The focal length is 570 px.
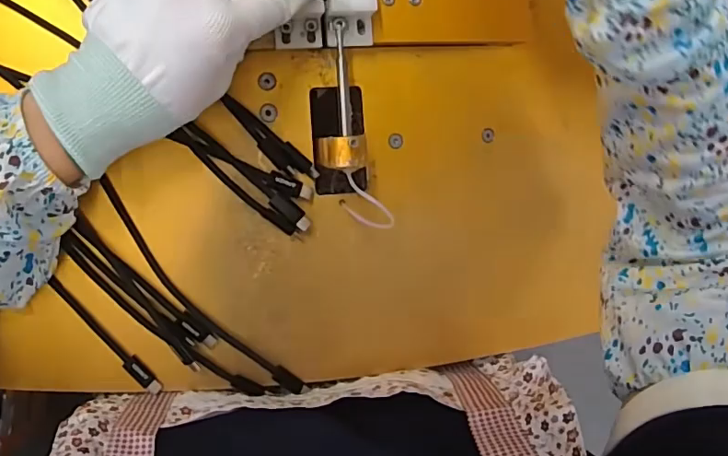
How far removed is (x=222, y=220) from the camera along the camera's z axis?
306 millimetres

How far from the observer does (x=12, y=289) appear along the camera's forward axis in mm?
261

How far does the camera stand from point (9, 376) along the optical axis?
28.2 centimetres

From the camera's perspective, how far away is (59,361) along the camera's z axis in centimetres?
28.6

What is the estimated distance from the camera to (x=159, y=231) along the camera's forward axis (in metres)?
0.30

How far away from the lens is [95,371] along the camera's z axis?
0.957 ft

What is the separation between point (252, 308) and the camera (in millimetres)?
316

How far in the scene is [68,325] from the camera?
0.938 ft

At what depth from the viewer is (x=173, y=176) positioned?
29.6 cm
